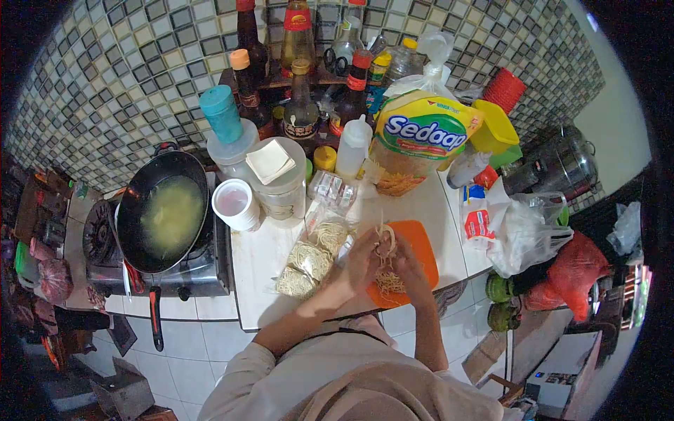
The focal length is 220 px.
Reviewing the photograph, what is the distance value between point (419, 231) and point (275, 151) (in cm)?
33.4

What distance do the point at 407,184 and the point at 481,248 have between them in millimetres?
318

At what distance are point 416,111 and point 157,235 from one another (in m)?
0.671

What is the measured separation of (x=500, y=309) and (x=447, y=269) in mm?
1461

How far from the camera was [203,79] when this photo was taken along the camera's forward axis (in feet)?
1.251

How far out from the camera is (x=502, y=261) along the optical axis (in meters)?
0.465

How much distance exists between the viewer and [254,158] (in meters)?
0.272

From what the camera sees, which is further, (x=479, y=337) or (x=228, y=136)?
(x=479, y=337)

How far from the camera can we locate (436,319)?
317mm

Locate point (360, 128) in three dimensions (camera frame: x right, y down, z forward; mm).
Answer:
(56, -154, 352)

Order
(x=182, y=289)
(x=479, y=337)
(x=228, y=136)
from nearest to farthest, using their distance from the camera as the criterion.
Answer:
(x=228, y=136) → (x=182, y=289) → (x=479, y=337)

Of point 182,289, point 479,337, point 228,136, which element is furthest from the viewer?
point 479,337

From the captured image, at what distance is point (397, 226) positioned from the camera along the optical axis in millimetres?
431

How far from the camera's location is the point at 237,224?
0.350 metres

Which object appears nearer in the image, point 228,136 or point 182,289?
point 228,136

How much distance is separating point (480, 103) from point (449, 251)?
1.299 ft

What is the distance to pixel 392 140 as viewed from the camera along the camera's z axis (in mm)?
360

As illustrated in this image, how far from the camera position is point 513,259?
0.429 m

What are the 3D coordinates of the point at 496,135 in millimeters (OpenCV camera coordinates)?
(393, -191, 365)

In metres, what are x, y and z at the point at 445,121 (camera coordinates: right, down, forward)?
(0.203, -0.166, 0.309)

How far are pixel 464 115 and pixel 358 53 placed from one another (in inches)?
8.24

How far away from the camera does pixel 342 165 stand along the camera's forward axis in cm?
45.2
